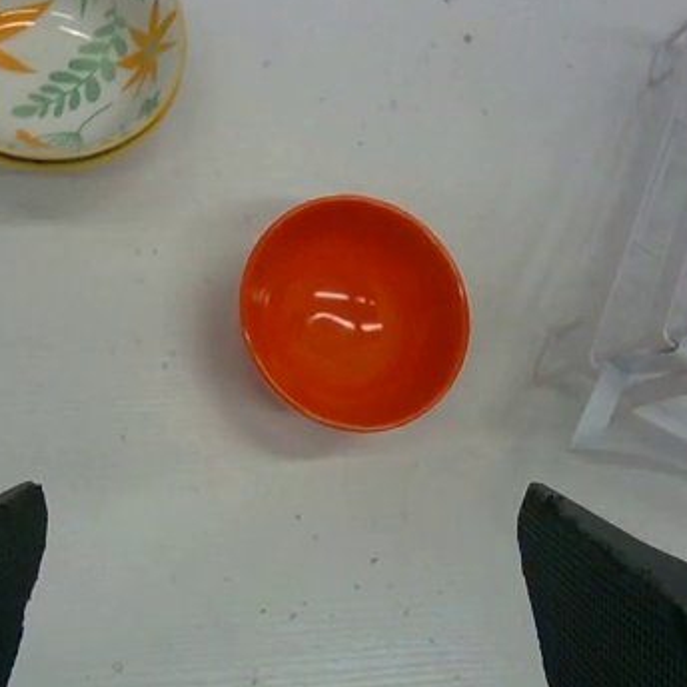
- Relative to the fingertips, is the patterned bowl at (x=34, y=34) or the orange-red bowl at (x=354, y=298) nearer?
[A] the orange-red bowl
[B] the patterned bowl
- A
